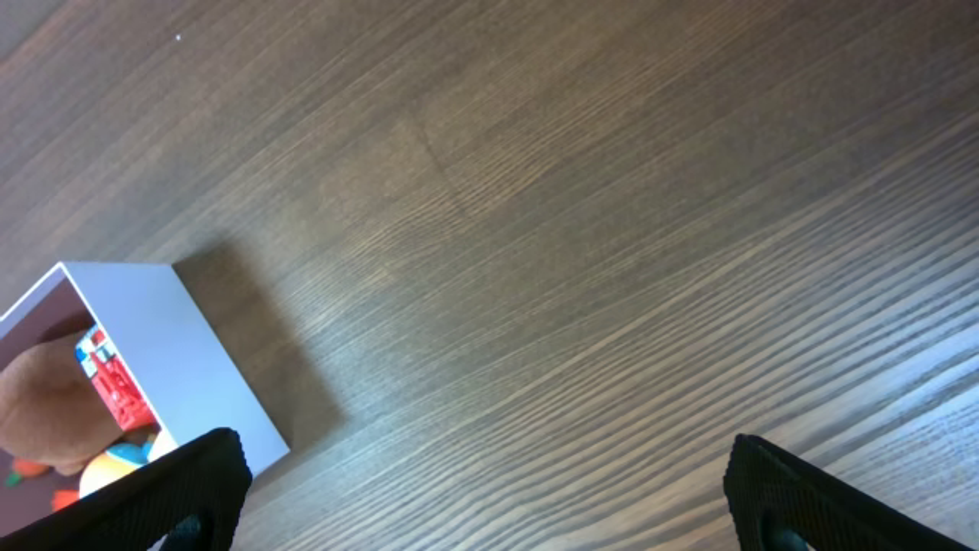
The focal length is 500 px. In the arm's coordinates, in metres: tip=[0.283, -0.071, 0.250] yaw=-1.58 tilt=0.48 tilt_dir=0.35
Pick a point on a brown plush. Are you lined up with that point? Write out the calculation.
Brown plush: pixel (58, 427)
Spot straight below the gripper: (553, 328)
Offset right in the image ~ -0.352 m
Offset up in the image ~ -0.073 m
Image right, in the arm's axes = (cos(yaw), sin(yaw)) = (cos(-1.58), sin(-1.58)) = (-0.009, -1.000)
Image up, in the arm's axes = (-sin(yaw), cos(yaw)) = (1.000, -0.009)
Move = offset right * image right + offset up * image up = -0.352 * (-0.009, -1.000) + (-0.073) * (1.000, -0.009) = (-0.070, 0.353) m
New position = tip + move = (0.283, -0.071) + (-0.070, 0.353) = (0.213, 0.282) m
Distance to move = sqrt((-0.070)**2 + 0.353**2) = 0.360 m
Lined up (within 0.02 m)? 0.360 >= 0.02, so no
